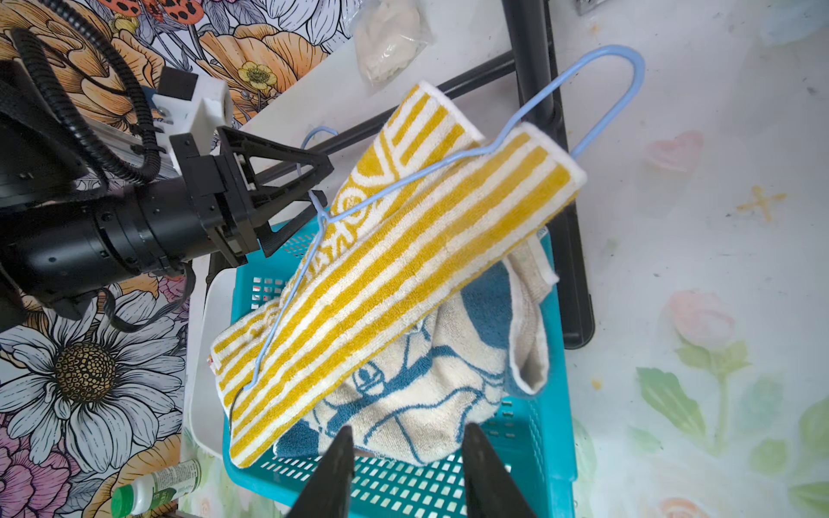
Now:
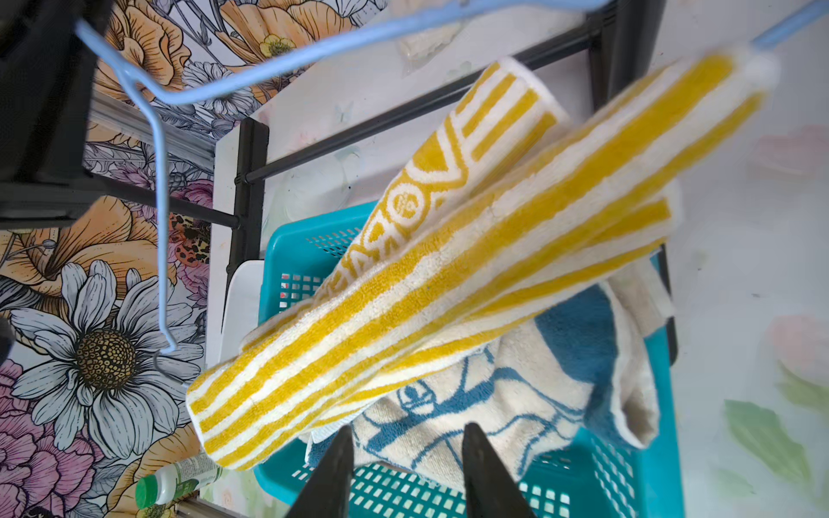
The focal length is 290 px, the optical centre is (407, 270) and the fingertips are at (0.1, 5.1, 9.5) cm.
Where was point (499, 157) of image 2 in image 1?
[421, 161]
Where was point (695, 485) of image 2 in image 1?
[613, 446]
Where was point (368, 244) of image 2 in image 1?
[323, 242]
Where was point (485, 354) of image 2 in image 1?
[422, 332]
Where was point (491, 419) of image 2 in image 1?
[430, 392]
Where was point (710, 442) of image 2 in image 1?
[626, 406]
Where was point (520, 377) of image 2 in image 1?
[455, 353]
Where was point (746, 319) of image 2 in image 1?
[649, 296]
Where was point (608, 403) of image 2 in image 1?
[508, 359]
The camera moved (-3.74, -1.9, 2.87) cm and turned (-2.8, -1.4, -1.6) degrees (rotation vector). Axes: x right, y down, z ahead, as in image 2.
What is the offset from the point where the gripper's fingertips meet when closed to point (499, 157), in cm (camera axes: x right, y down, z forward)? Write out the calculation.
Same point in image 1: (421, 161)
Lens distortion: small
With the camera's turn undone = (421, 161) rotated by (2.8, 1.4, 1.6) degrees = (432, 145)
Shift in x = 432 − 499 = -67 px
Pixels from centre = 432 − 407 = 25 px
Depth = (focal length × move right − pixels from centre × move ahead) / shift = (290 × (-3.74) − 25 × 2.87) / (-67) = (-1084.6 − 71.75) / (-67) = -1156.35 / (-67) = 17.3 cm
Right of the camera ≈ 5.5 cm
Down from the camera ≈ -6.3 cm
Offset = (right, down, depth) − fingertips = (5.5, -6.3, 17.3) − (0.1, 5.1, 9.5) = (5.4, -11.4, 7.8) cm
Would closing now pinch that exact spot? no
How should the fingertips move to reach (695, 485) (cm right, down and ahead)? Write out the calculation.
Same point in image 1: (613, 446)
Lens distortion: small
With the camera's turn undone = (613, 446) rotated by (2.8, 1.4, 1.6) degrees = (613, 436)
Shift in x = 613 − 695 = -82 px
Pixels from centre = 613 − 407 = 206 px
Depth = (focal length × move right − pixels from centre × move ahead) / shift = (290 × (-3.74) − 206 × 2.87) / (-82) = (-1084.6 − 591.22) / (-82) = -1675.82 / (-82) = 20.4 cm
Right of the camera ≈ 20.4 cm
Down from the camera ≈ 14.1 cm
Offset = (right, down, depth) − fingertips = (20.4, 14.1, 20.4) − (0.1, 5.1, 9.5) = (20.3, 9.0, 10.9) cm
Would closing now pinch that exact spot? no
